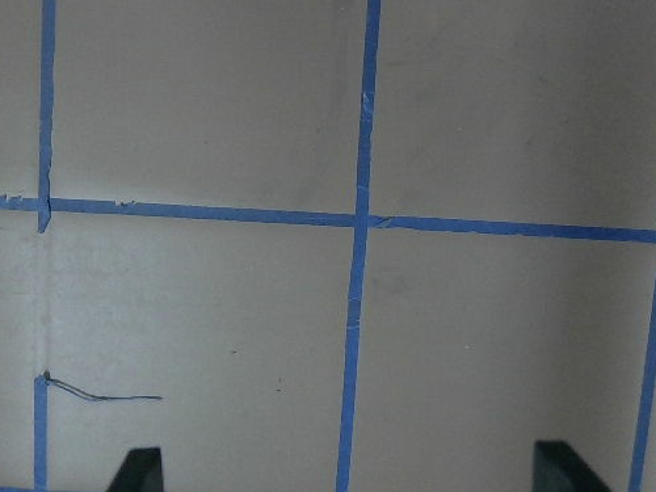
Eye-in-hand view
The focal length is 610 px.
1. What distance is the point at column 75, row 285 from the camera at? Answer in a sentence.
From the lens, the point at column 75, row 285 is about 47.2 cm away.
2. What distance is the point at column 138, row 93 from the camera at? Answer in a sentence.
From the lens, the point at column 138, row 93 is about 45.6 cm away.
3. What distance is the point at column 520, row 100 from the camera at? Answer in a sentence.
From the lens, the point at column 520, row 100 is about 46.9 cm away.
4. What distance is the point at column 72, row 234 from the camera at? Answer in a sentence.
From the lens, the point at column 72, row 234 is about 46.7 cm away.
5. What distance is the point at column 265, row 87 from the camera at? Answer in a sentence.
From the lens, the point at column 265, row 87 is about 46.0 cm away.
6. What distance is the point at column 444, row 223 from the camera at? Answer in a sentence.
From the lens, the point at column 444, row 223 is about 47.8 cm away.
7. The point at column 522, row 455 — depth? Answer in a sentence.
The range from the camera to the point at column 522, row 455 is 50.4 cm.
